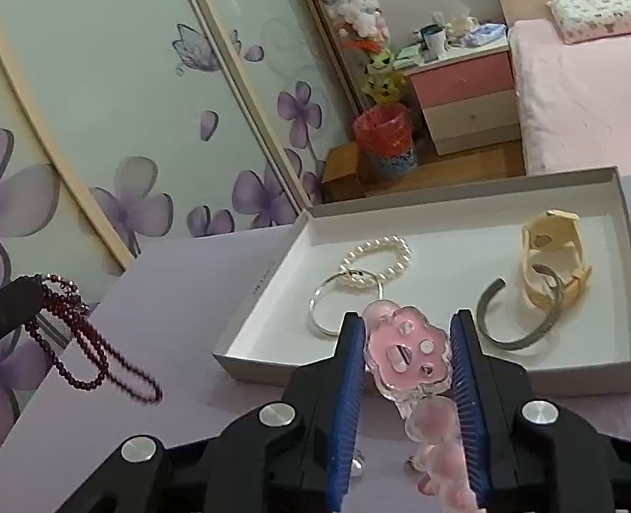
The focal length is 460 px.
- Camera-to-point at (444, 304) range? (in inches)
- 13.8 inches
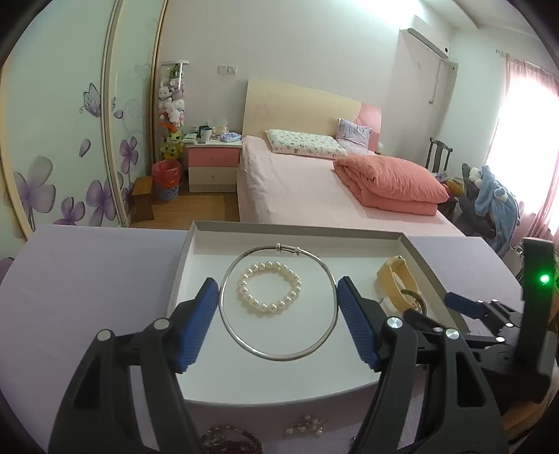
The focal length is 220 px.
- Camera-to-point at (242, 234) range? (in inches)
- 10.7 inches
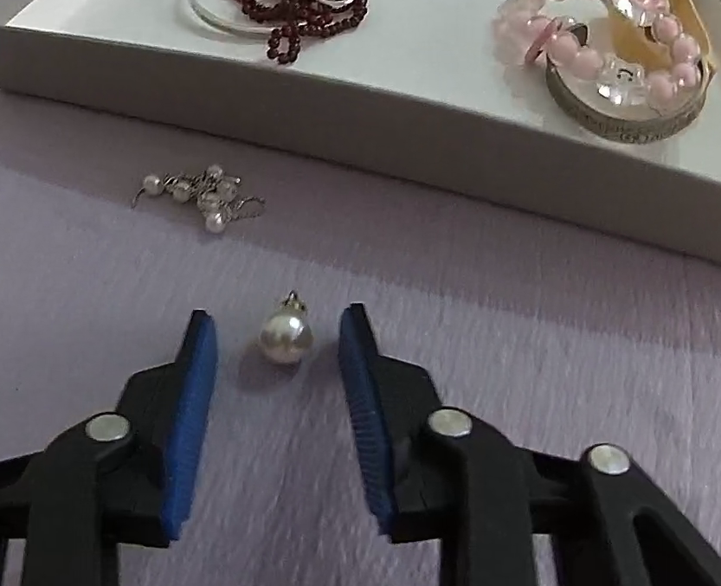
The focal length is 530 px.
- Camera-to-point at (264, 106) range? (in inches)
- 5.5 inches
